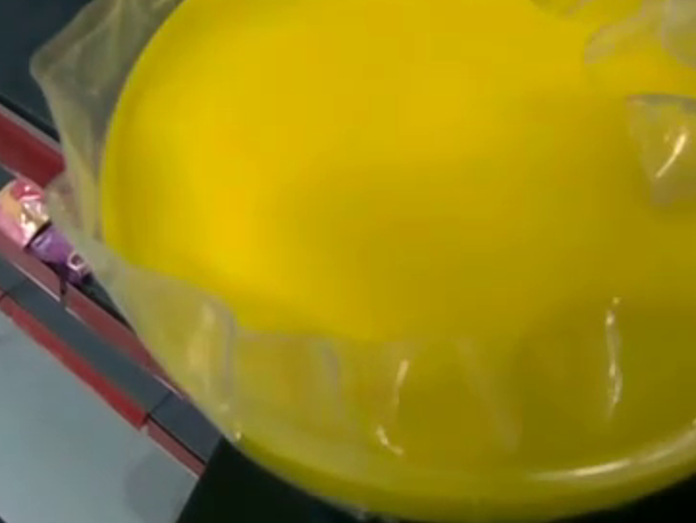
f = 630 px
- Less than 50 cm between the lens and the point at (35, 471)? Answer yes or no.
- no
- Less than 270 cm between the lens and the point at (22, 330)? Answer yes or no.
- yes
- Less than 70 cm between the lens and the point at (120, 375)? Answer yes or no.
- no
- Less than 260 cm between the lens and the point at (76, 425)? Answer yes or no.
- yes
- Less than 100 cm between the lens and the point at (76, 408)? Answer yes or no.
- no
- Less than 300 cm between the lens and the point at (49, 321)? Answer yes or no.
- yes
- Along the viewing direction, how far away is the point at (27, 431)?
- 132 cm
